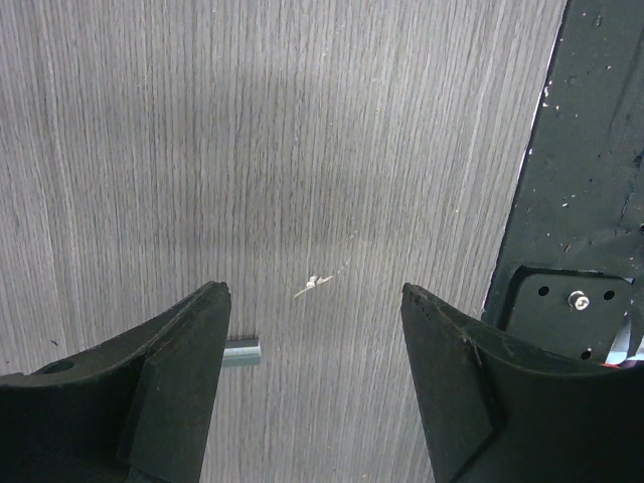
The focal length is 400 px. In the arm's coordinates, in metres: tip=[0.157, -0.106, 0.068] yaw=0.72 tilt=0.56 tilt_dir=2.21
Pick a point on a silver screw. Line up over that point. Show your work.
Silver screw: at (578, 301)
Where the gripper would land: (309, 244)
Error right in the image: about 0.156 m
Error up in the image: about -0.038 m
Image right, in the arm's axes = (cos(yaw), sin(yaw)) = (cos(0.72), sin(0.72)) = (0.752, 0.659)
Image up, in the arm's axes = (-sin(yaw), cos(yaw)) = (-0.659, 0.752)
Move = error right * image right + error up * image up = 0.156 * (0.752, 0.659) + (-0.038) * (-0.659, 0.752) = (0.142, 0.074) m
New position = tip + move = (0.157, -0.106) + (0.142, 0.074) = (0.299, -0.032) m
Length of the move = sqrt(0.142^2 + 0.074^2) = 0.160 m
Lined up already (within 0.02 m)? 0.160 >= 0.02, so no
